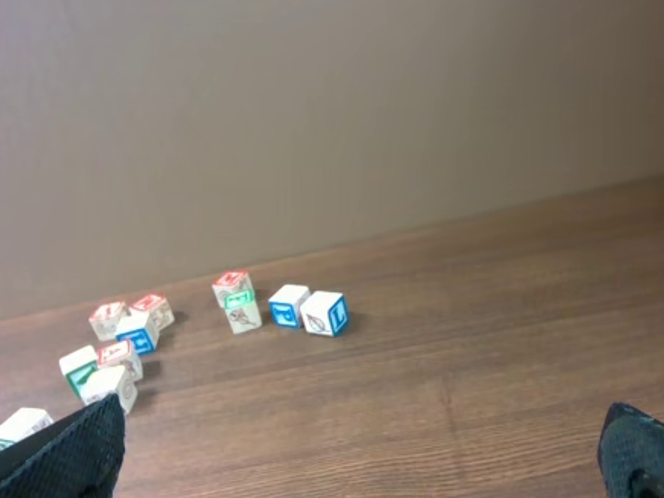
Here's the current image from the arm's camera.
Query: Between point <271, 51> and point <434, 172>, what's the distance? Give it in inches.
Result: I get 9.3 inches.
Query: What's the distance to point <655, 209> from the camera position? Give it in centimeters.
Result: The depth is 53.4 centimeters.
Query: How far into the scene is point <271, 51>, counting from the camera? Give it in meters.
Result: Its depth is about 0.542 meters.
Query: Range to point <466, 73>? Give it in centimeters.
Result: Roughly 55.5 centimeters.
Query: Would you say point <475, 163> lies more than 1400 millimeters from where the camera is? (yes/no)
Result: No.
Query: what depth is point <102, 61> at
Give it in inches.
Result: Roughly 21.5 inches from the viewpoint.
